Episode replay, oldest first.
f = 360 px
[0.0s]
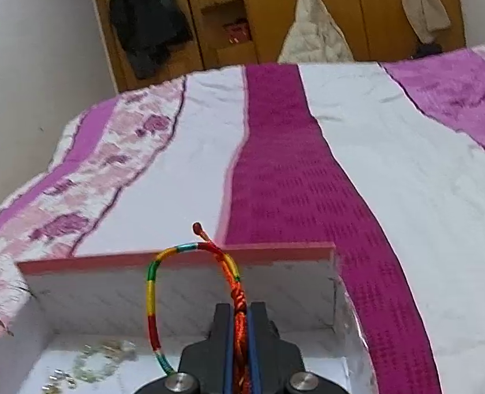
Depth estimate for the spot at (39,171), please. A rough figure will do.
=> 207 cm.
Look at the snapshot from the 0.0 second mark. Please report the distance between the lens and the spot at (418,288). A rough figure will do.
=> Looks like 27 cm.
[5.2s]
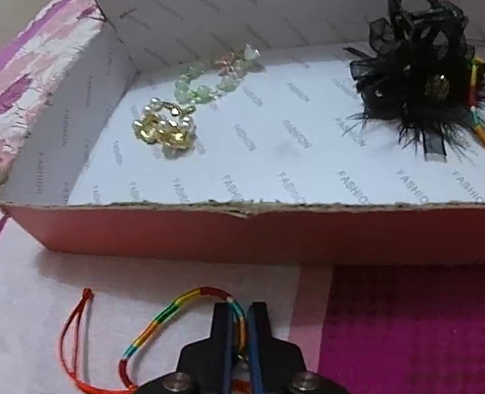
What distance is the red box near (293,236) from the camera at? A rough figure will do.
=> That's 11 cm.
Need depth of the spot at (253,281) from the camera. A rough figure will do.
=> That's 13 cm.
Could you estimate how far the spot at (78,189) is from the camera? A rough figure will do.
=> Approximately 19 cm.
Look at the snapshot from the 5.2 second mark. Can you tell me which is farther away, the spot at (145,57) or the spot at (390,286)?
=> The more distant is the spot at (145,57).
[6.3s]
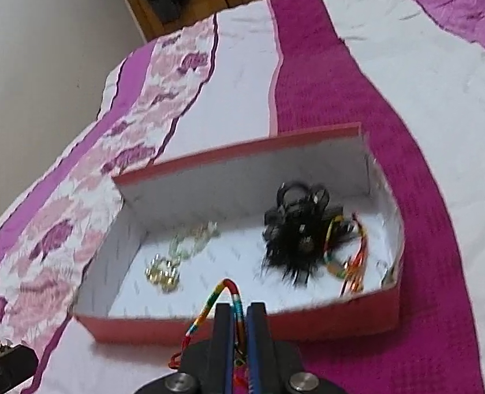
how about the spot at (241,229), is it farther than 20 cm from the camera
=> Yes.
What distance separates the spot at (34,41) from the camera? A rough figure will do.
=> 188 cm, roughly.
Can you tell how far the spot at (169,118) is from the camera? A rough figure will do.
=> 76 cm.
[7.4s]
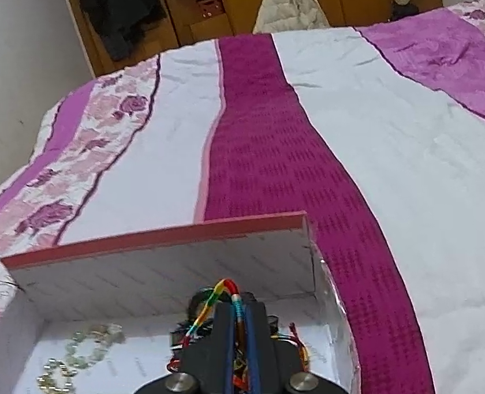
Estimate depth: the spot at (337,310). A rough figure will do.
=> The depth is 20 cm.
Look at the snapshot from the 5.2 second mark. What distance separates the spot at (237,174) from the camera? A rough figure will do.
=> The depth is 17 cm.
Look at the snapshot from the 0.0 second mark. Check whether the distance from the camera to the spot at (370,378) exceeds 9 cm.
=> Yes.
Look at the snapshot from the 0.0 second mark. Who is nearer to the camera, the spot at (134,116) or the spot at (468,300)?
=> The spot at (468,300), it seems.
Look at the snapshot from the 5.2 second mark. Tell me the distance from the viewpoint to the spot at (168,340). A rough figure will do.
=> The camera is 13 cm from the spot at (168,340).
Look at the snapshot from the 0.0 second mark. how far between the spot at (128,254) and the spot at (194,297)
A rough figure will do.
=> Estimated: 6 cm.
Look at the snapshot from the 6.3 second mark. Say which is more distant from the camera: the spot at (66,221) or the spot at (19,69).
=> I think the spot at (19,69).
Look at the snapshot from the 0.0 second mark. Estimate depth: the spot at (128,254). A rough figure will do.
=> About 25 cm from the camera.
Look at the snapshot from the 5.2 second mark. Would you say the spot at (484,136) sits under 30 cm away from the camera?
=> Yes.
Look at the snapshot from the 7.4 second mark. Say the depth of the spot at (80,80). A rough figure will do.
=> That's 279 cm.
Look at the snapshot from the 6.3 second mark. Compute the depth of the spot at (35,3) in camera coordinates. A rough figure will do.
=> 187 cm, roughly.
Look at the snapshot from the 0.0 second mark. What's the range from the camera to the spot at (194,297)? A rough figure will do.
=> 26 cm from the camera.
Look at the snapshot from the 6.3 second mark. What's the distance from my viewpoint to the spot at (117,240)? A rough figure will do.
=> Close to 37 cm.
